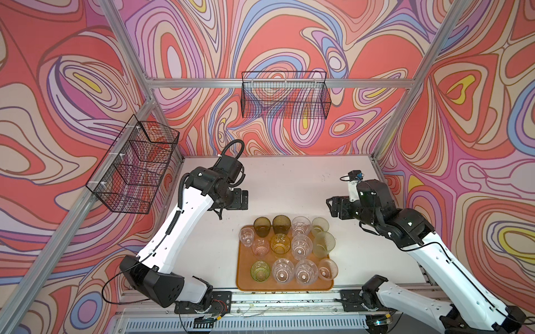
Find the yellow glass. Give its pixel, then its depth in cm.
(280, 244), 87.9 cm
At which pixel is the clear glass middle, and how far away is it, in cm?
(300, 224), 90.5 cm
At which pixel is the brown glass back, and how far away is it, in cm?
(262, 226), 90.3 cm
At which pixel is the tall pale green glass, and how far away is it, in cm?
(323, 243), 87.6 cm
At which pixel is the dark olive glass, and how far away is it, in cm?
(281, 223), 90.7 cm
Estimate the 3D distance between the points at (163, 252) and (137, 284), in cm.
10.7
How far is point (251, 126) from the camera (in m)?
1.110
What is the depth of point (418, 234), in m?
0.439
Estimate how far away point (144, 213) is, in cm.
69.9
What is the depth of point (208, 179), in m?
0.479
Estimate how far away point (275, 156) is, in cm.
126.5
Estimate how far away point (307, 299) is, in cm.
76.6
